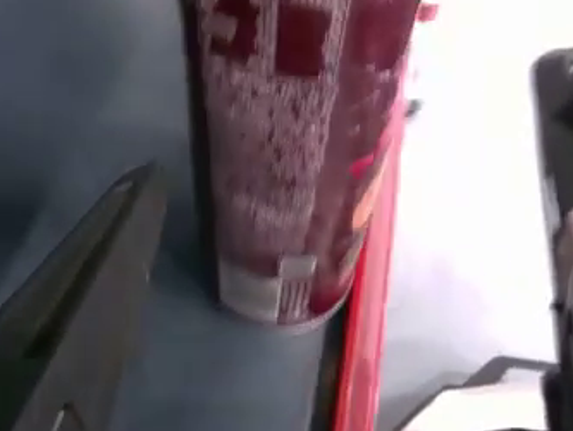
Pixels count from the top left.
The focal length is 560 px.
> the spot at (9, 112) further from lens than the spot at (360, 209)
True or false?
true
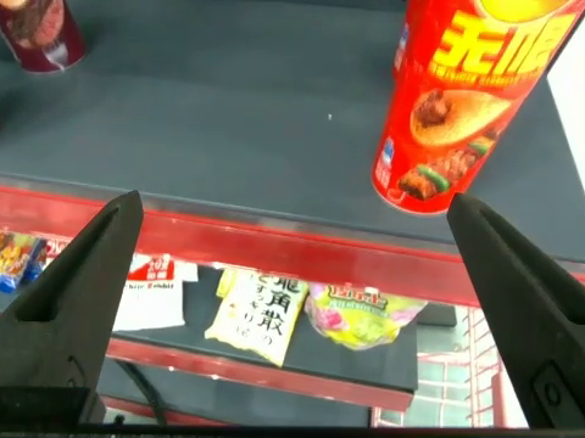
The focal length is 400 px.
> the spot at (441, 336) further from lens than the spot at (326, 391)
True or false?
true
